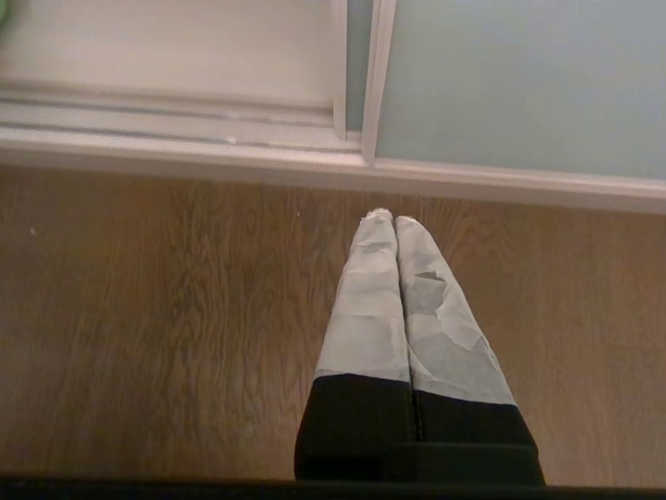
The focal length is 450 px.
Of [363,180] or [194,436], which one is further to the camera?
[363,180]

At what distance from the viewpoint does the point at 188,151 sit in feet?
2.273

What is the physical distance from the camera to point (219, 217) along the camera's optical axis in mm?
733

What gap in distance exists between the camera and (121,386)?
652mm

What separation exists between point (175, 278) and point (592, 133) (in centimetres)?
63.5

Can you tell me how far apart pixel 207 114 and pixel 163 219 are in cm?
18.3

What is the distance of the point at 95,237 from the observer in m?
0.720

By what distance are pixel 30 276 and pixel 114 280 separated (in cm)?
13.0

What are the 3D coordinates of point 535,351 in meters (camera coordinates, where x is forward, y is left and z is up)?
(0.701, -0.328, -0.164)

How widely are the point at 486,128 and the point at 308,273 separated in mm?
339

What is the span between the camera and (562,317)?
71.8 centimetres

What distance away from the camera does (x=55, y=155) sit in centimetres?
72.9

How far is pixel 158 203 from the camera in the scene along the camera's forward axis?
0.738 m

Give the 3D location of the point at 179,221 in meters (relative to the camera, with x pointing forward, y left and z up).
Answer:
(0.730, 0.250, 0.046)

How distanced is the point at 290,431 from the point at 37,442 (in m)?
0.354

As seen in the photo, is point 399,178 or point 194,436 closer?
point 194,436

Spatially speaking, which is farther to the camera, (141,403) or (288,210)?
(288,210)

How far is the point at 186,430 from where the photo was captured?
2.085 ft

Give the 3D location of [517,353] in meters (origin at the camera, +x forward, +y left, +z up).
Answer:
(0.697, -0.295, -0.166)

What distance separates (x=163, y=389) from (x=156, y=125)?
402mm

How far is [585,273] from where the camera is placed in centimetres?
74.3
